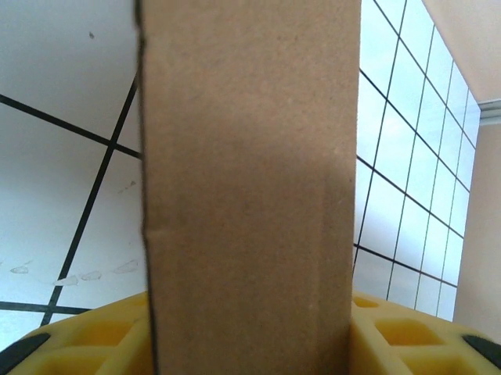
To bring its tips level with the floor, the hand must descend 13.0 centimeters.
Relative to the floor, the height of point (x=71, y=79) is 0.0 centimeters.
